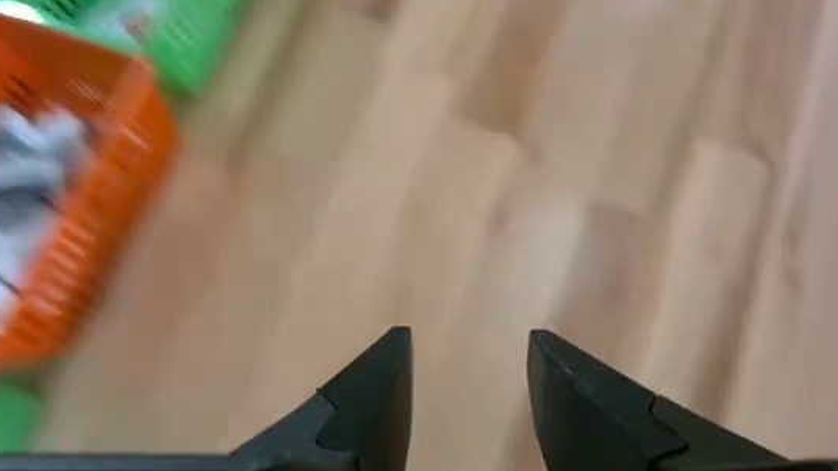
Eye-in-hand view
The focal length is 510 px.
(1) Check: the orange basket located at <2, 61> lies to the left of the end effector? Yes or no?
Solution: yes
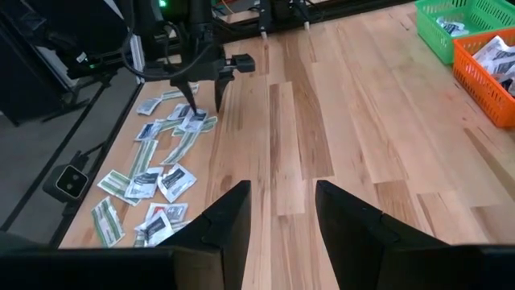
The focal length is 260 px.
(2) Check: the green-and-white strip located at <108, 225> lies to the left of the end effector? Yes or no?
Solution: yes
